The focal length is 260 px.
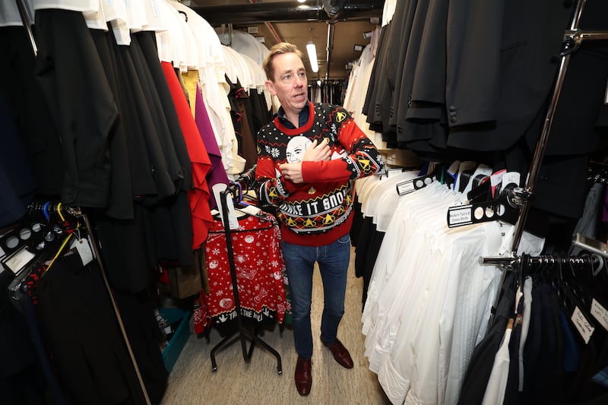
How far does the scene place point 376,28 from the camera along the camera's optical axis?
2.34 metres

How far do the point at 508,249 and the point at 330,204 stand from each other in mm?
714

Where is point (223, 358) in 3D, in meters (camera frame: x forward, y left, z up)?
(1.84, 0.57, -1.09)

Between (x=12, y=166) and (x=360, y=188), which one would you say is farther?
(x=360, y=188)

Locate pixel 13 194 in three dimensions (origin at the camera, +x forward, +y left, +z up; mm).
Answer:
(818, 909, 26)

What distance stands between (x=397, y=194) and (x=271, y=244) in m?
0.81

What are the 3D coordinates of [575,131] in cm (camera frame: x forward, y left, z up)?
(77, -80, 21)

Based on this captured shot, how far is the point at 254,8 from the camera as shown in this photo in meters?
2.33

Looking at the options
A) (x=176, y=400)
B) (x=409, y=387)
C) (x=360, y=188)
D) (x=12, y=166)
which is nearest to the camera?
(x=12, y=166)

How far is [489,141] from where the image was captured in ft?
2.55

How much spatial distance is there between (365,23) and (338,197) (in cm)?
308

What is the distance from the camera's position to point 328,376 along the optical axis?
168cm

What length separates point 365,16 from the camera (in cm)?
229

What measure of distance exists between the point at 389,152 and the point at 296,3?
5.21ft

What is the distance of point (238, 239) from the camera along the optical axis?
163 cm

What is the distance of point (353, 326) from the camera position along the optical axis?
2.04 m

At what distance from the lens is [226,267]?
5.60 ft

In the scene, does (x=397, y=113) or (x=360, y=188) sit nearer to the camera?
(x=397, y=113)

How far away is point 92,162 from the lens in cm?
84

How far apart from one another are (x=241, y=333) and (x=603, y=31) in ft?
6.71

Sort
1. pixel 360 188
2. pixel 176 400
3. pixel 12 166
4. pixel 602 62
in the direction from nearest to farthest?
pixel 602 62, pixel 12 166, pixel 176 400, pixel 360 188

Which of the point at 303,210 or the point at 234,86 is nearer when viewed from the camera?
the point at 303,210

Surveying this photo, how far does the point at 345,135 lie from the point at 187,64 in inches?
38.0
